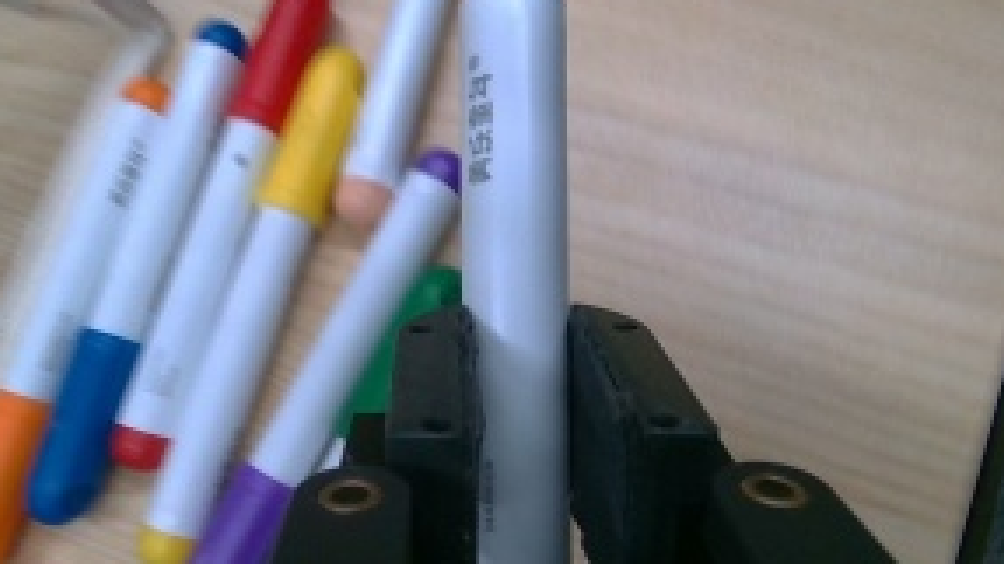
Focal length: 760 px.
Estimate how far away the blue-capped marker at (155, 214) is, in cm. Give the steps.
Physical size ≈ 13.5 cm
Edges: (52, 525), (219, 23)
Size in the image = √((219 − 52)² + (525 − 23)²) = 529 px
Distance = focal length × physical size ÷ size in the image = 760 × 13.5 ÷ 529 = 19.4 cm
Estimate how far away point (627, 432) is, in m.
0.078
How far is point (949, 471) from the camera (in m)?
0.172
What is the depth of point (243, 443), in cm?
19.0
